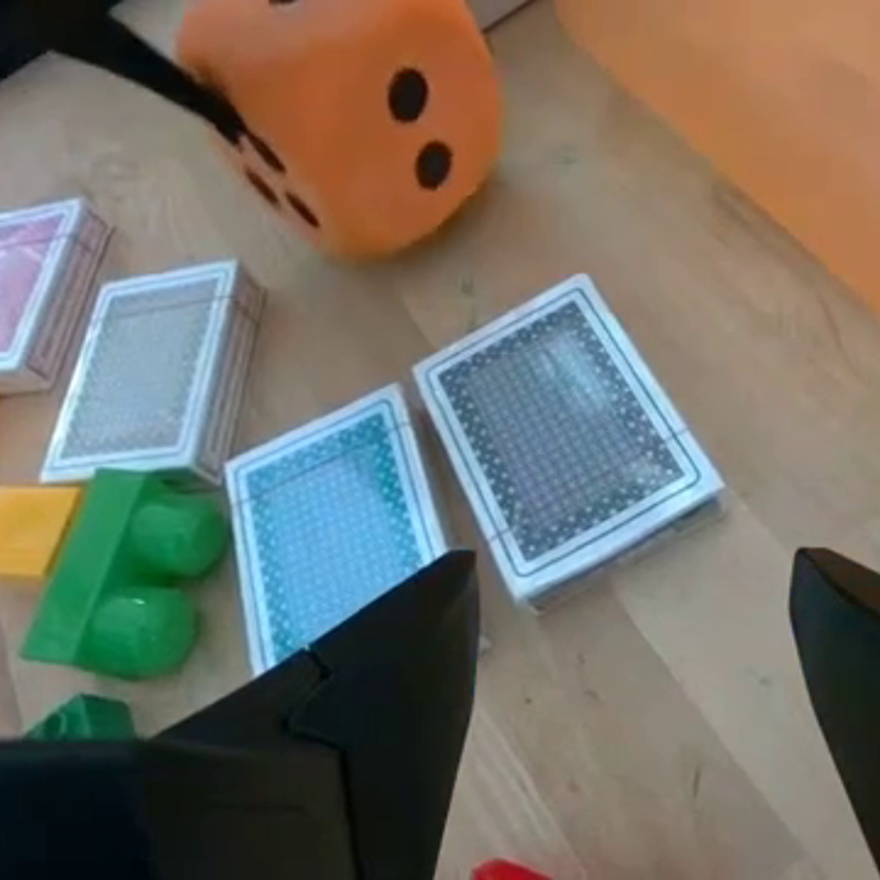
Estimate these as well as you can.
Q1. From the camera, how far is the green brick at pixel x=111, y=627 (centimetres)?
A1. 23.9 cm

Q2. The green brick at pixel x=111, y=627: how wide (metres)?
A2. 0.043 m

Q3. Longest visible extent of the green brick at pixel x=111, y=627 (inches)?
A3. 2.4 in

